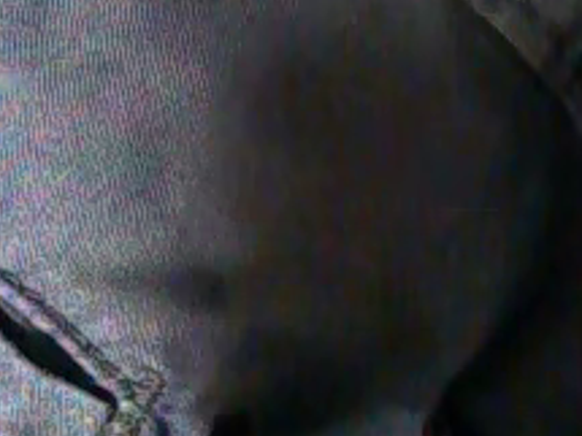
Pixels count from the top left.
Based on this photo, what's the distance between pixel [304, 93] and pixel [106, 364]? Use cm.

roughly 3.8 centimeters

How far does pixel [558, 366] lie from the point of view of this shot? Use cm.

roughly 9.8 centimeters

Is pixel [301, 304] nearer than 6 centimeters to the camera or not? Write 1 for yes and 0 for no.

0

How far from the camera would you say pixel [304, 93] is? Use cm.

roughly 8.9 centimeters

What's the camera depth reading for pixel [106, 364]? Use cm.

roughly 10.1 centimeters

